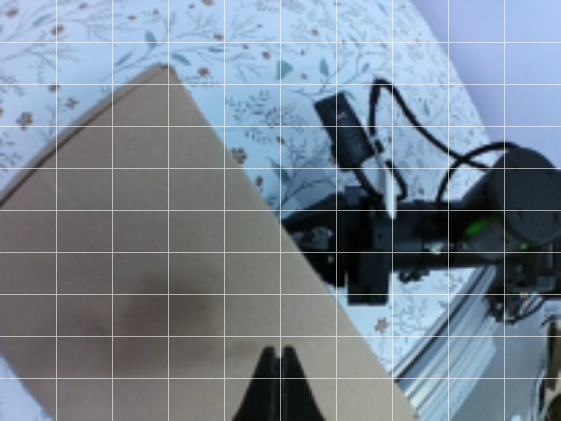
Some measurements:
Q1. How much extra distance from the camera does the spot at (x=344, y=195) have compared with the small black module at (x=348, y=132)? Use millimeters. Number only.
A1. 40

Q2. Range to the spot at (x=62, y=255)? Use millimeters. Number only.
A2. 93

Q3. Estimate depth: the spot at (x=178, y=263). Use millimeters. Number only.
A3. 107

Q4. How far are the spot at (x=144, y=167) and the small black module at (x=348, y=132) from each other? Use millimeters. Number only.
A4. 135

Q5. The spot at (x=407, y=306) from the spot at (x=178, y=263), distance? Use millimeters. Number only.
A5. 293

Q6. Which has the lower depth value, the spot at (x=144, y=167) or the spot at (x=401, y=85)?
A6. spot at (x=144, y=167)

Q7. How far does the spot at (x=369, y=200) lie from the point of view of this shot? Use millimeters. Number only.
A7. 210

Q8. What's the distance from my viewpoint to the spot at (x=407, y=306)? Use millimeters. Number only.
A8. 311

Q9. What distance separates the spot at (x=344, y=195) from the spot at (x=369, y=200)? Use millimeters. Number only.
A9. 26

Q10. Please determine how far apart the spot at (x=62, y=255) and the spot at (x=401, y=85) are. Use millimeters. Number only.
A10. 453

